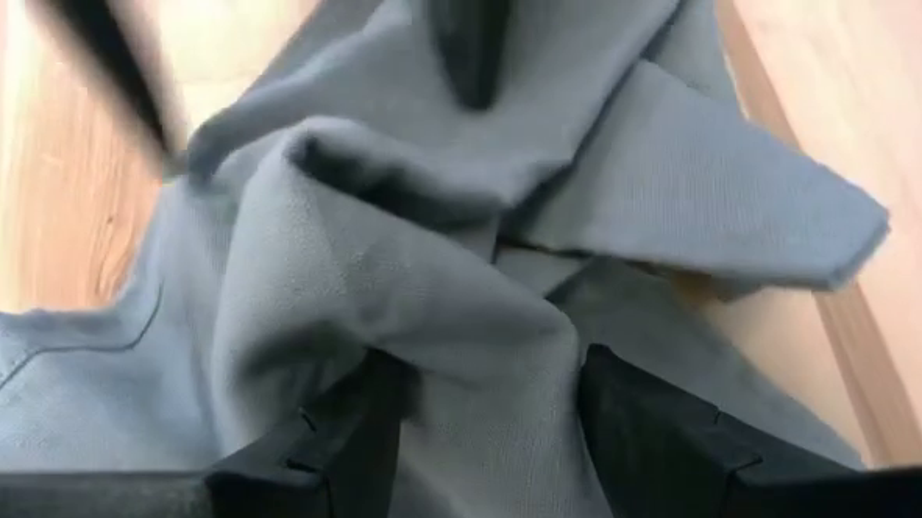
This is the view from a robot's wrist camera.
<question>Would you say the grey towel at (x=376, y=248) is left or right of the gripper? Tell me briefly.</question>
<answer>Going by the photo, left.</answer>
<question>Looking at this wrist-camera photo, should the end effector go up or down to be pointed right at the grey towel at (x=376, y=248)? Tell me briefly.</question>
<answer>I'd say up.</answer>
